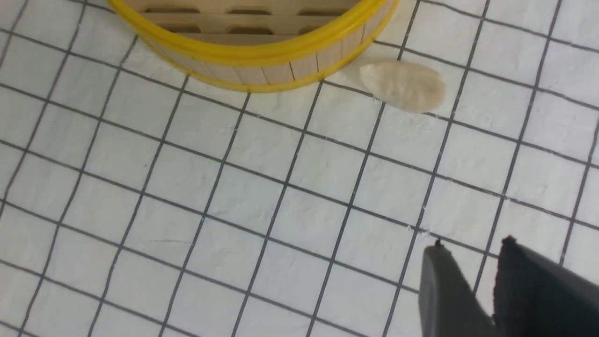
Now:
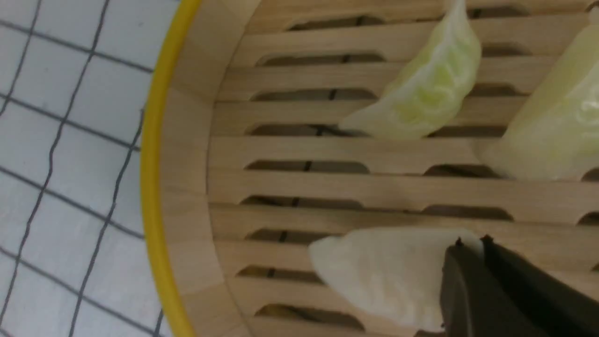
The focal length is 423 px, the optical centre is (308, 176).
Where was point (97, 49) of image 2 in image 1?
out of view
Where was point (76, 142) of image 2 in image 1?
out of view
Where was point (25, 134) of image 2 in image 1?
out of view
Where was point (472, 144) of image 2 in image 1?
out of view
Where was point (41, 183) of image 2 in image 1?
out of view
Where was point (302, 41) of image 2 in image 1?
out of view
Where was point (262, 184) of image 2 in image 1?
out of view
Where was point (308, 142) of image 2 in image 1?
out of view
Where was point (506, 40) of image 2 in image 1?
out of view
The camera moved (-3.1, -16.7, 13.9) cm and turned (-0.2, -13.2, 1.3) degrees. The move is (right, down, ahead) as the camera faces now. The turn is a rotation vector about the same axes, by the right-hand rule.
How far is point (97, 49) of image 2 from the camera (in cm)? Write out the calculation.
In image 1: out of view, so can't triangulate
Depth by eye ≈ 24.5 cm
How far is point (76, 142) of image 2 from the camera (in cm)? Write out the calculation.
In image 1: out of view, so can't triangulate
Depth by eye ≈ 24.3 cm
